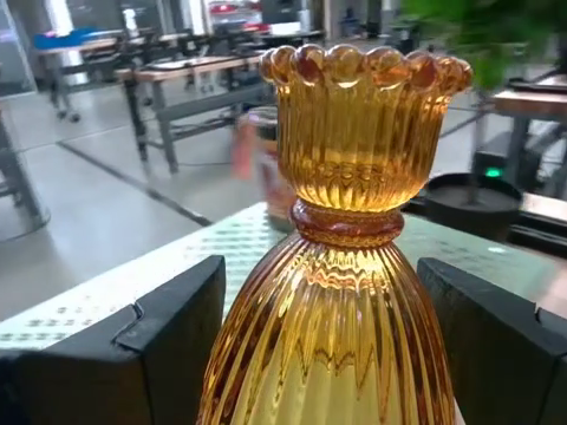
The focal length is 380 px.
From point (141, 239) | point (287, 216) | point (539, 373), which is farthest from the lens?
point (141, 239)

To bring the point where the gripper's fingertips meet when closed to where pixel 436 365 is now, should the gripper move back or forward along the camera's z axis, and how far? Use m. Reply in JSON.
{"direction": "back", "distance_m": 0.035}

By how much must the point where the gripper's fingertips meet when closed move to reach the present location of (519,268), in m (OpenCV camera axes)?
(0.142, 0.016, 0.136)

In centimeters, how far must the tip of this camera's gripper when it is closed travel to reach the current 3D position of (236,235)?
21.0

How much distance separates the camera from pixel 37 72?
473.1 centimetres

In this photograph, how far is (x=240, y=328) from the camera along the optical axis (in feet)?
0.24

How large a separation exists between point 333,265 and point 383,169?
2.0 centimetres

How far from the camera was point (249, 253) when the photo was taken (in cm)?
28.8

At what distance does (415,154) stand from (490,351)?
0.04m

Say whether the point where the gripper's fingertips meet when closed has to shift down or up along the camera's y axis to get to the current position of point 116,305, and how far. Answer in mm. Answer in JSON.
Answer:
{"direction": "down", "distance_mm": 39}

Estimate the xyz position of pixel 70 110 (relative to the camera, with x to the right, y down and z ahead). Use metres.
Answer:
(-2.812, -1.348, 5.063)

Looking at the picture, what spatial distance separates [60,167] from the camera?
3644mm

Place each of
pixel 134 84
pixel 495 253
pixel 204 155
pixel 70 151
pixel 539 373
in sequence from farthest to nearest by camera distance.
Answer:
pixel 70 151
pixel 204 155
pixel 134 84
pixel 495 253
pixel 539 373

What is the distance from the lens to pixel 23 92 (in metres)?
4.64

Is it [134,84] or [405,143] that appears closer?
[405,143]

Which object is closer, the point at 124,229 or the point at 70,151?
the point at 124,229

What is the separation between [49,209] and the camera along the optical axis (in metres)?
2.81

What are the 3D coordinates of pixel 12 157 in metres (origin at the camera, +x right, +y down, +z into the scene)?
(-1.674, -0.339, 2.368)

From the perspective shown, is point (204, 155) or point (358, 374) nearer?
point (358, 374)

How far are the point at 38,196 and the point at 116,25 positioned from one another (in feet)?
9.69

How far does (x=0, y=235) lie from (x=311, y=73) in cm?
305.5

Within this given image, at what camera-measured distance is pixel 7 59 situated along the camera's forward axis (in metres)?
4.47

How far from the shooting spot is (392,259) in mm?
79

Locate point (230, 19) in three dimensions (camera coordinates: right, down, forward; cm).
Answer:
(-55.4, -203.7, 404.1)

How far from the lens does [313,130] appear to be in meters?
0.07

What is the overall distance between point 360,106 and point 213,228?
0.27 meters

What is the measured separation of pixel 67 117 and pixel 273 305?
232.46 inches
